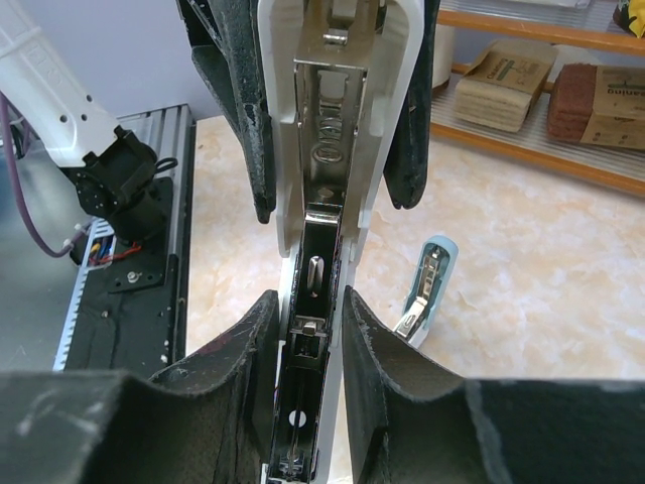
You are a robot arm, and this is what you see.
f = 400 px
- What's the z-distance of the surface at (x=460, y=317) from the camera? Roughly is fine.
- 16 in
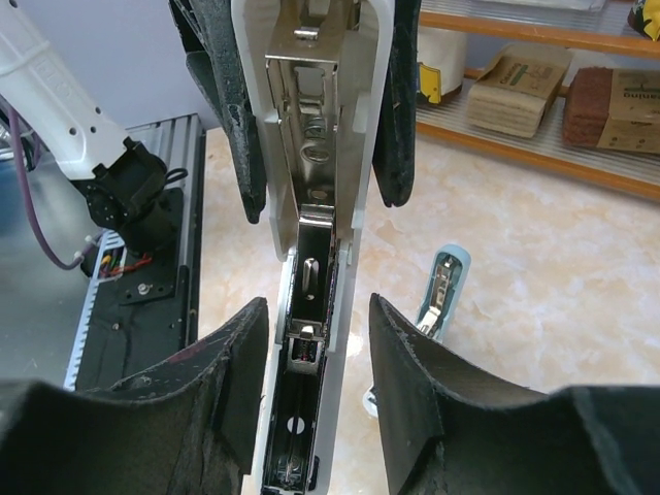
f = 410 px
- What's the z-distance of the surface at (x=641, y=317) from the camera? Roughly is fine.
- 16 in
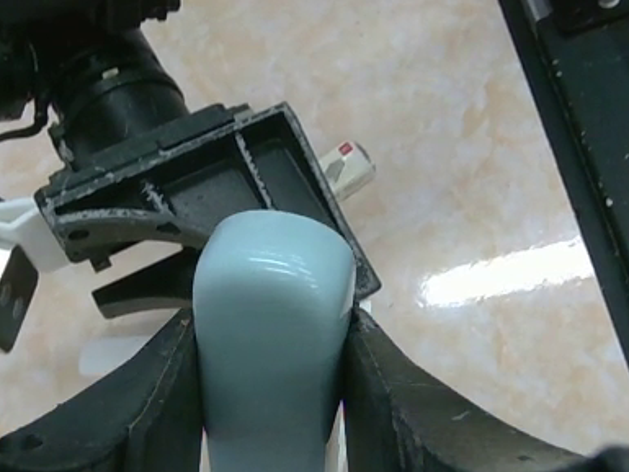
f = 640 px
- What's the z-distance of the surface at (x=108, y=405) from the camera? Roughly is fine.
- 3 in
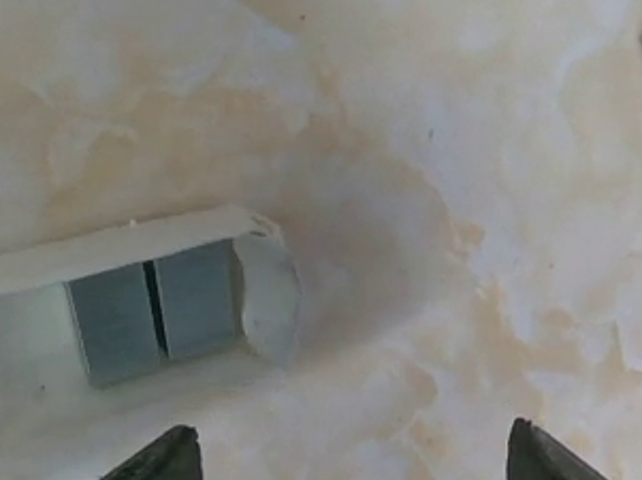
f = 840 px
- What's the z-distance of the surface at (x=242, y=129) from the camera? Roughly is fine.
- 6 in
